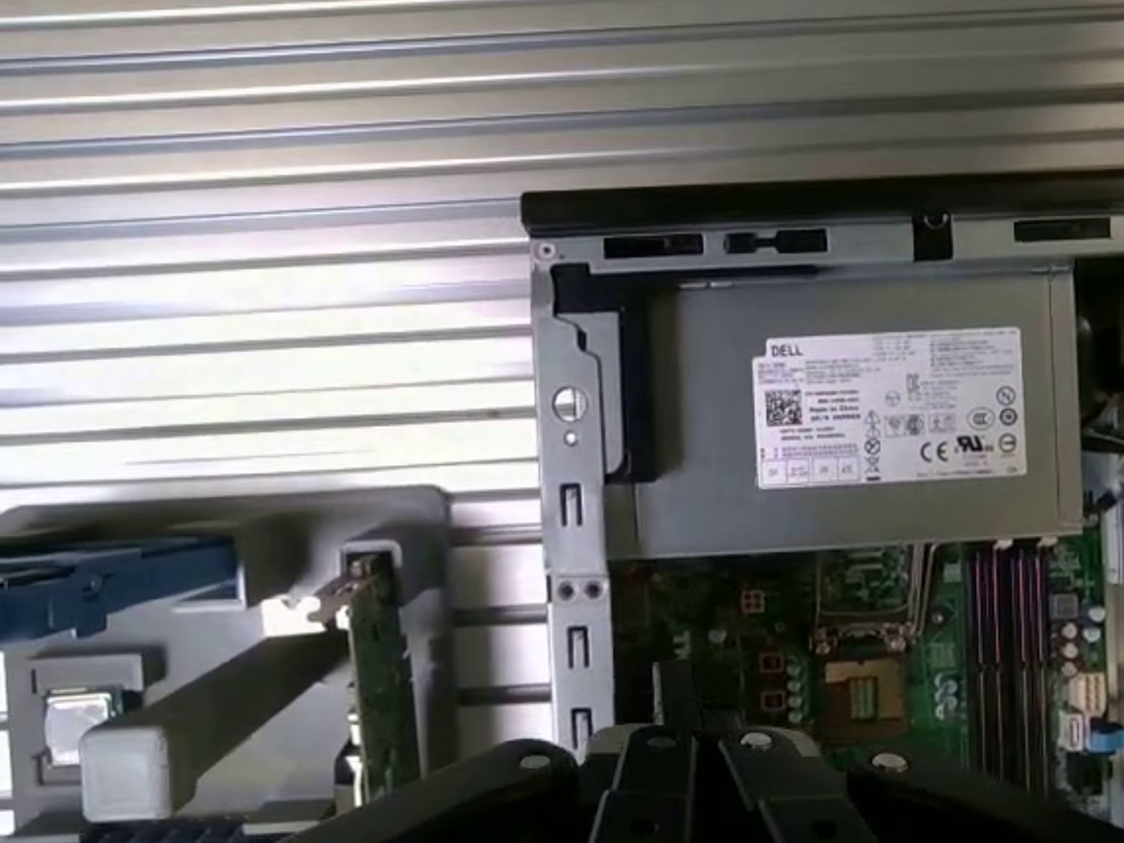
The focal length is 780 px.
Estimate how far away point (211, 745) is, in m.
0.27
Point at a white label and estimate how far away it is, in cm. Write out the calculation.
Location: (918, 403)
Endpoints: (756, 414), (1023, 402)
Size in the image = √((1023 - 756)² + (414 - 402)²) = 267 px
True size ≈ 7.7 cm
Distance from the camera = focal length · true size / size in the image = 780 · 7.7 / 267 = 22.5 cm
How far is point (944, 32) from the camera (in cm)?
36.9
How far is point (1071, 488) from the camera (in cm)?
22.1
